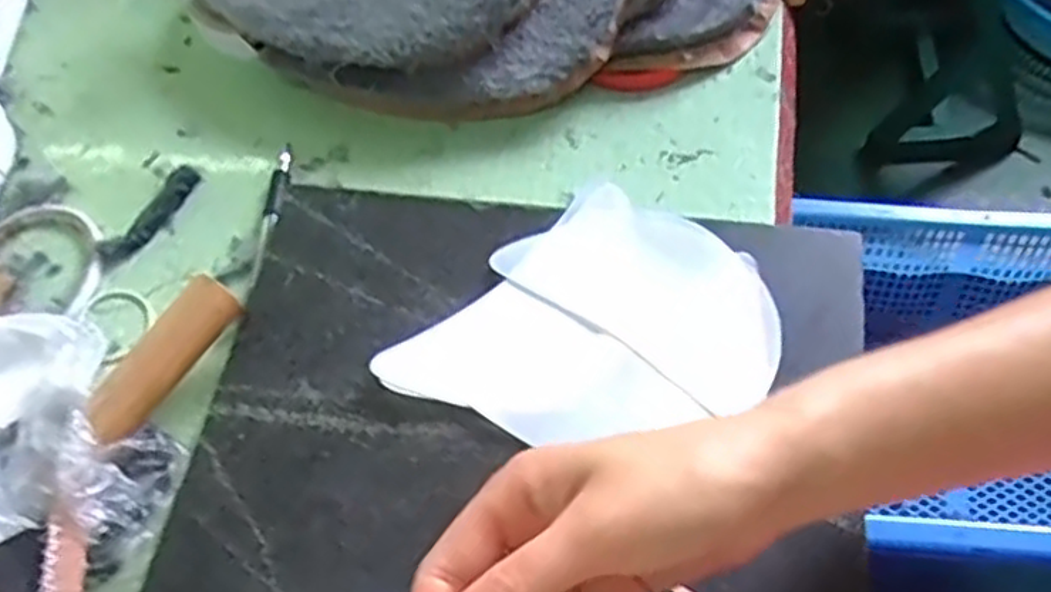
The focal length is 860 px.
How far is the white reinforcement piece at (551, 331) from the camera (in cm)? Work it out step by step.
Edge pixels: (370, 362), (768, 287)
Physical span: about 19.5 cm
Span in pixels = sqrt((768 - 370)^2 + (362 - 287)^2) = 405 px
Depth = focal length * physical span / span in pixels = 860 * 19.5 / 405 = 41.4 cm
